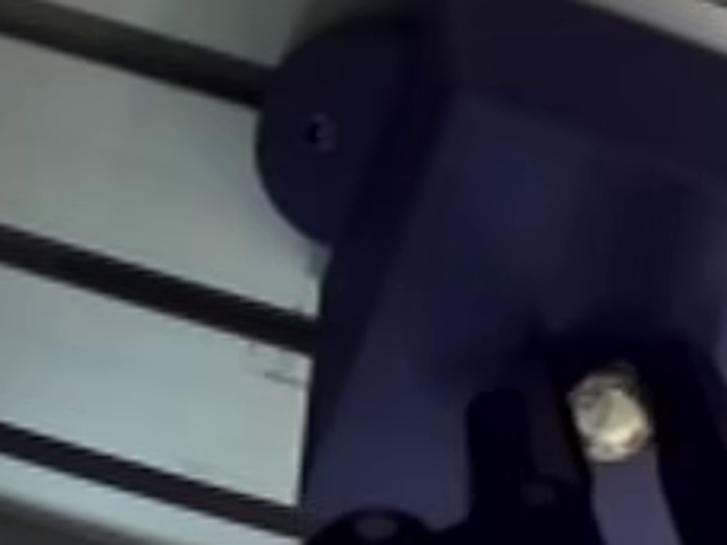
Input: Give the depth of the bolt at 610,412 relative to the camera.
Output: 17.2 cm
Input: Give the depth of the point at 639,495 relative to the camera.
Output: 18.1 cm
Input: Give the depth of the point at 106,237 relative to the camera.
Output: 25.1 cm
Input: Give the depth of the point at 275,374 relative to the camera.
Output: 26.6 cm
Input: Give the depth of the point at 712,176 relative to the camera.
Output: 16.5 cm
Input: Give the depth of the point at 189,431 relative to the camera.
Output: 27.3 cm
